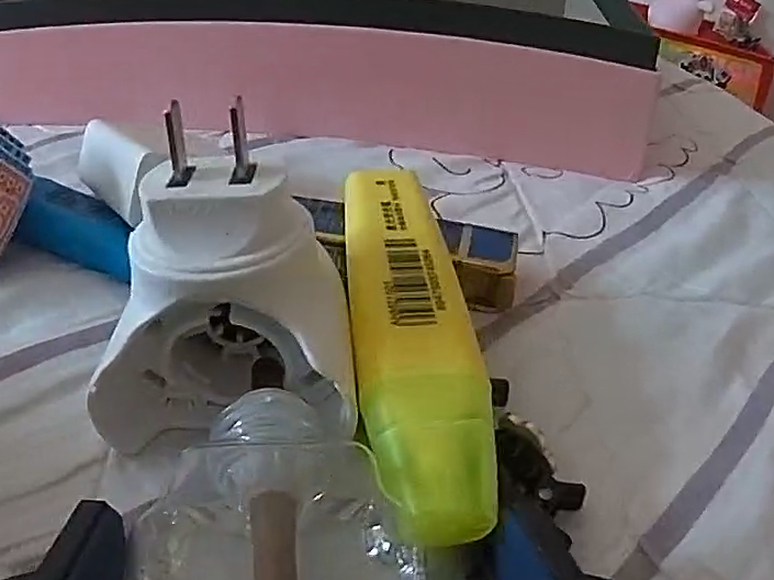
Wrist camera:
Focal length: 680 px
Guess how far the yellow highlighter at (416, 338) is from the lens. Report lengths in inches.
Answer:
About 5.3 inches
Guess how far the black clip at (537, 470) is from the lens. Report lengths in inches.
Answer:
About 4.9 inches
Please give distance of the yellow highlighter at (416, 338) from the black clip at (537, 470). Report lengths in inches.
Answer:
About 1.4 inches
